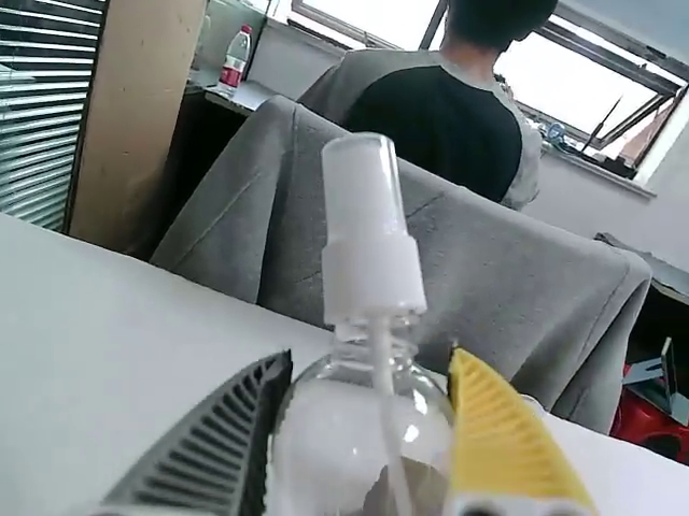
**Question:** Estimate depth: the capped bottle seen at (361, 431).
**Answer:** 97 mm

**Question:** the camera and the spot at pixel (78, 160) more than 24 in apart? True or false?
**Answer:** True

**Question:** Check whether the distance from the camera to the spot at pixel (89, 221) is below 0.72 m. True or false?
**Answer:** False

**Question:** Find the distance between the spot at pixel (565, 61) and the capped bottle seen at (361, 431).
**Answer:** 2393 mm

